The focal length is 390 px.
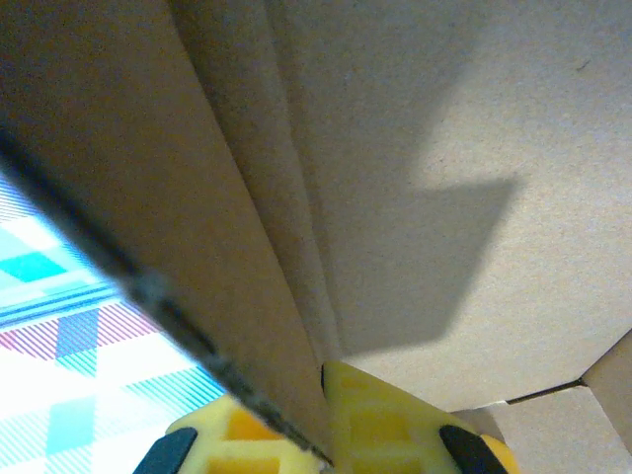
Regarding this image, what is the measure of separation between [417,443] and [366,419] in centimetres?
1.1

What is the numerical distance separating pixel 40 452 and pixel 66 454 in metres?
0.048

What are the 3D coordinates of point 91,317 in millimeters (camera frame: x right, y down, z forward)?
(-461, 166, 808)

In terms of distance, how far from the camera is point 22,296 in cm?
79.1

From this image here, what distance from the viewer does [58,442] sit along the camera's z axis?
0.687 metres

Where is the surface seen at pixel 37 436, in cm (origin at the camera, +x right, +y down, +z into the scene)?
(-49.6, 35.9, 69.5)

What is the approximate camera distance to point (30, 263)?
705 millimetres

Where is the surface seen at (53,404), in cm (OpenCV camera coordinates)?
(-48.4, 31.2, 72.2)

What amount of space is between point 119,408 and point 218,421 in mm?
780

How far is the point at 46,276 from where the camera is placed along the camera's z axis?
74.9 cm

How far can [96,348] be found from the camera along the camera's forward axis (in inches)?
30.41

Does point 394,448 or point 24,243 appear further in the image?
point 24,243

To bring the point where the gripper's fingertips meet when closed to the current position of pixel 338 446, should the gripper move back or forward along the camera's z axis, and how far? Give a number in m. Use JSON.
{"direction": "back", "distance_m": 0.034}

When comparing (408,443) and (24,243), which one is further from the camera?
(24,243)

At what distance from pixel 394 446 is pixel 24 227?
2.443ft

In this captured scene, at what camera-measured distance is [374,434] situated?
0.064 metres

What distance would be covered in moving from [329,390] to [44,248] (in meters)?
0.770

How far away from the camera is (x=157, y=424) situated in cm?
68.9

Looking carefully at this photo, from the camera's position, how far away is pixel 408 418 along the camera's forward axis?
0.220 ft

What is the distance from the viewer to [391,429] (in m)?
0.066

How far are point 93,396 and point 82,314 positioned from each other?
0.178 metres

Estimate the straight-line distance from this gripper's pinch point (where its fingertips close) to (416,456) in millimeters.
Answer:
38

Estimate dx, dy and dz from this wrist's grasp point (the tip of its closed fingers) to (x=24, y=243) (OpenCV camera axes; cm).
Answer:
(-49.3, -2.7, 56.5)
